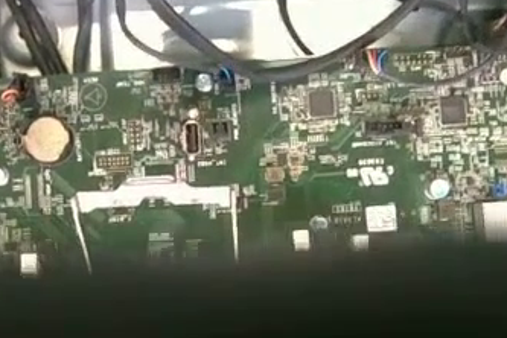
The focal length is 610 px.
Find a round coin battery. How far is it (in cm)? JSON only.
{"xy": [47, 139], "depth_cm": 26.5}
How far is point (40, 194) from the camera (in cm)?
27.0
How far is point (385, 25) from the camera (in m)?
0.256
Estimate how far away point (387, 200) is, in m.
0.267
